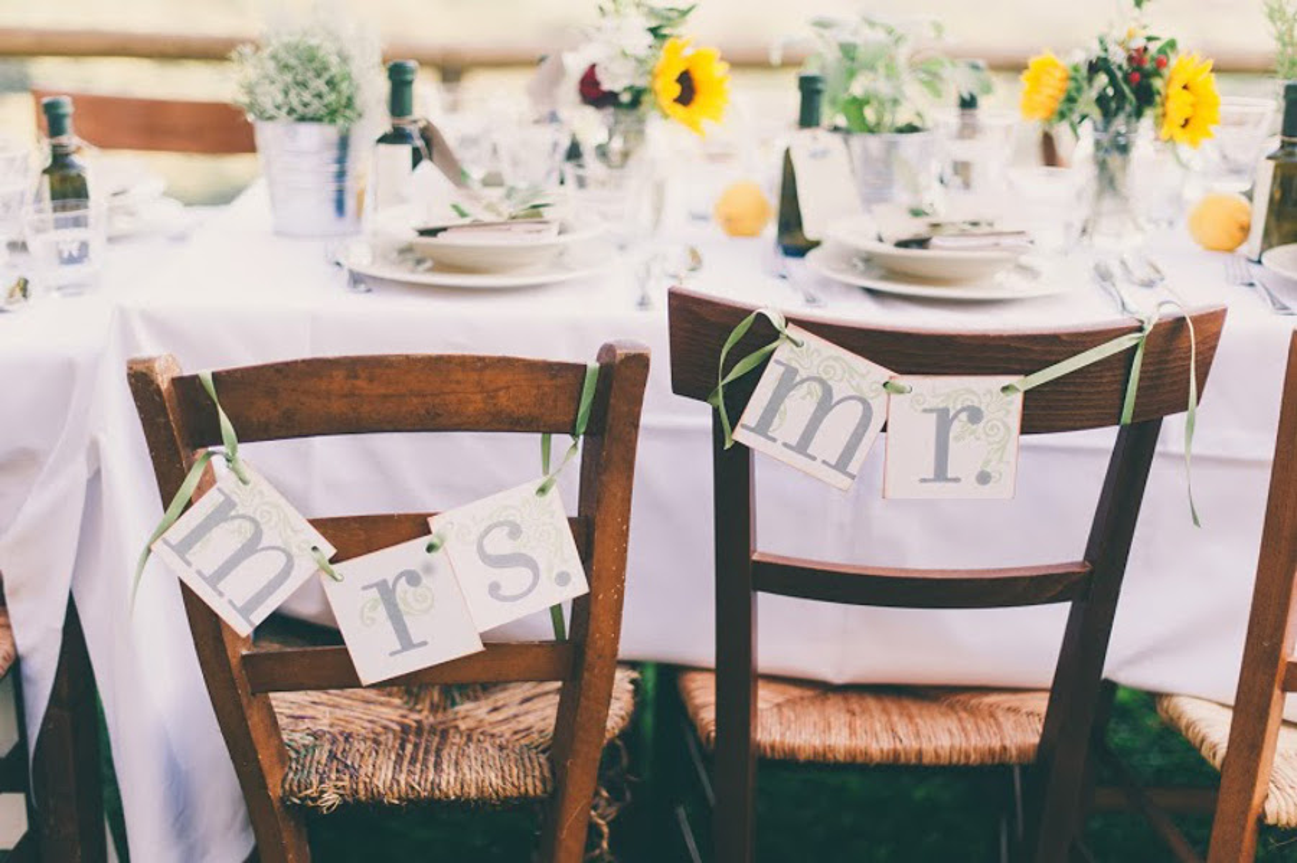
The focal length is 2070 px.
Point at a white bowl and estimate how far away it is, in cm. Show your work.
Location: (923, 257)
Edge pixels: (829, 238), (1012, 265)
Apparent span = sqrt((1012 - 829)^2 + (265 - 238)^2) = 185 px
True span: about 21.4 cm
Depth = focal length * true span / apparent span = 2070 * 21.4 / 185 = 239.4 cm
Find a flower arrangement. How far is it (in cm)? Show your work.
Location: (887, 72)
Edge pixels: (809, 64), (989, 84)
Apparent span = sqrt((989 - 809)^2 + (84 - 64)^2) = 181 px
True span: about 22.7 cm
Depth = focal length * true span / apparent span = 2070 * 22.7 / 181 = 259.6 cm
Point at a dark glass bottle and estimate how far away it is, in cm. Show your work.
Location: (789, 179)
Edge pixels: (789, 255), (810, 74)
Apparent span = sqrt((810 - 789)^2 + (255 - 74)^2) = 182 px
True span: about 22.7 cm
Depth = focal length * true span / apparent span = 2070 * 22.7 / 182 = 258.2 cm
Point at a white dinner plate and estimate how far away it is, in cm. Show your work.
Location: (434, 277)
Edge pixels: (339, 262), (607, 268)
Apparent span = sqrt((607 - 339)^2 + (268 - 262)^2) = 268 px
True span: about 31.1 cm
Depth = focal length * true span / apparent span = 2070 * 31.1 / 268 = 240.2 cm
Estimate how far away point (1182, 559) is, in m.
2.302
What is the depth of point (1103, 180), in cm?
259.1
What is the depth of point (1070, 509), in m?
2.294
